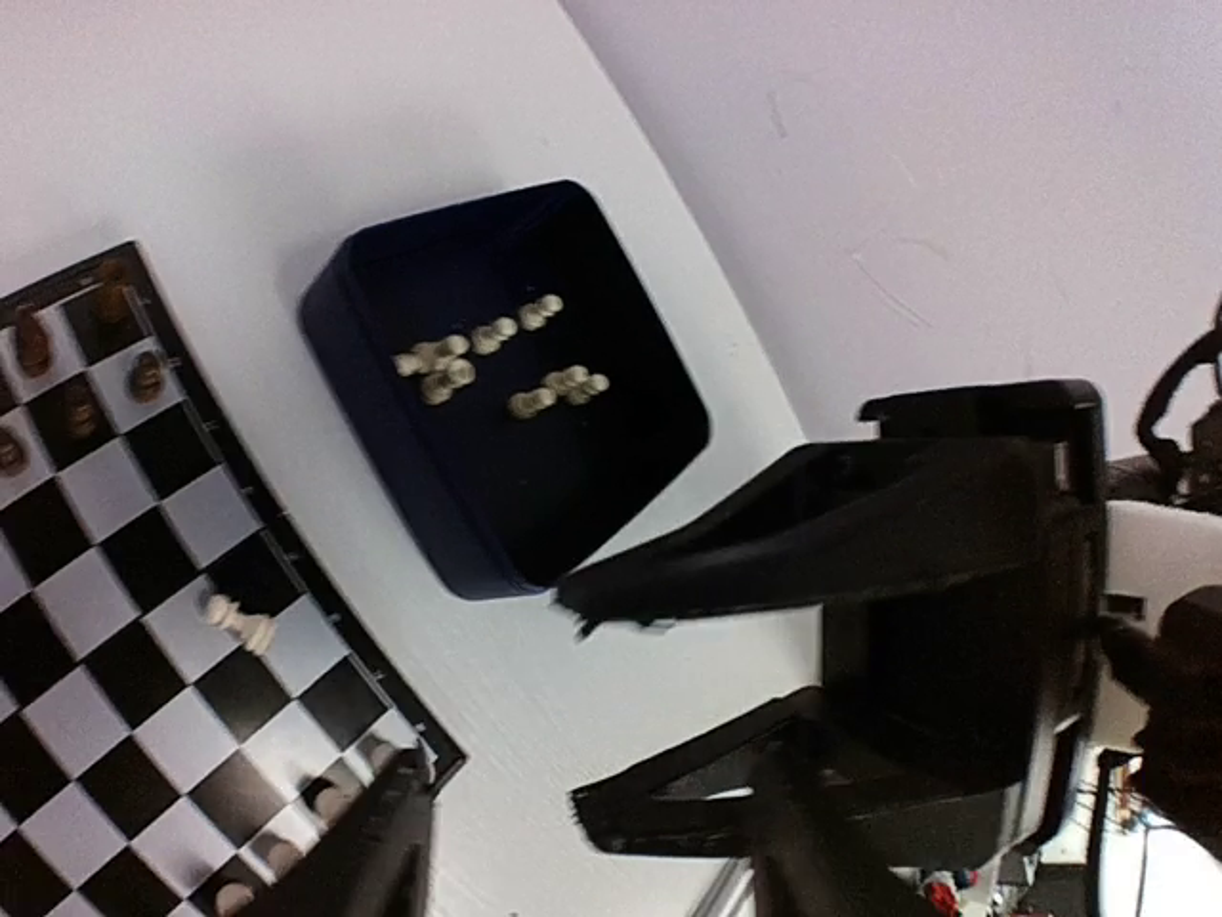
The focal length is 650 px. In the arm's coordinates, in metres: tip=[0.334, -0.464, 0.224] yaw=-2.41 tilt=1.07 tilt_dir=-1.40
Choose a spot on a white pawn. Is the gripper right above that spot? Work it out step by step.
White pawn: at (252, 629)
Where the gripper would land: (258, 714)
Offset right in the image ~ -0.006 m
Offset up in the image ~ 0.034 m
Image right, in the arm's axes = (cos(yaw), sin(yaw)) = (cos(-2.41), sin(-2.41)) = (-0.744, -0.668)
Image up, in the arm's axes = (-sin(yaw), cos(yaw)) = (0.668, -0.744)
Move = offset right * image right + offset up * image up = -0.006 * (-0.744, -0.668) + 0.034 * (0.668, -0.744) = (0.027, -0.021) m
New position = tip + move = (0.334, -0.464) + (0.027, -0.021) = (0.361, -0.485) m
Distance to move = sqrt(0.027**2 + (-0.021)**2) = 0.034 m
Lined up (within 0.02 m)? 0.034 >= 0.02, so no
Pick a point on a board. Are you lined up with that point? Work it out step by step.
Board: at (163, 746)
Where the gripper would land: (258, 714)
Offset right in the image ~ -0.039 m
Offset up in the image ~ -0.018 m
Image right, in the arm's axes = (cos(yaw), sin(yaw)) = (cos(-2.41), sin(-2.41)) = (-0.744, -0.668)
Image up, in the arm's axes = (-sin(yaw), cos(yaw)) = (0.668, -0.744)
Move = offset right * image right + offset up * image up = -0.039 * (-0.744, -0.668) + (-0.018) * (0.668, -0.744) = (0.017, 0.039) m
New position = tip + move = (0.334, -0.464) + (0.017, 0.039) = (0.351, -0.425) m
Distance to move = sqrt(0.017**2 + 0.039**2) = 0.043 m
Lined up (within 0.02 m)? 0.043 >= 0.02, so no
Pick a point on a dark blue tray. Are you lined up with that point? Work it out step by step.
Dark blue tray: at (506, 501)
Where the gripper would land: (258, 714)
Offset right in the image ~ 0.124 m
Offset up in the image ~ 0.121 m
Image right, in the arm's axes = (cos(yaw), sin(yaw)) = (cos(-2.41), sin(-2.41)) = (-0.744, -0.668)
Image up, in the arm's axes = (-sin(yaw), cos(yaw)) = (0.668, -0.744)
Move = offset right * image right + offset up * image up = 0.124 * (-0.744, -0.668) + 0.121 * (0.668, -0.744) = (-0.011, -0.173) m
New position = tip + move = (0.334, -0.464) + (-0.011, -0.173) = (0.323, -0.637) m
Distance to move = sqrt((-0.011)**2 + (-0.173)**2) = 0.173 m
Lined up (within 0.02 m)? 0.173 >= 0.02, so no
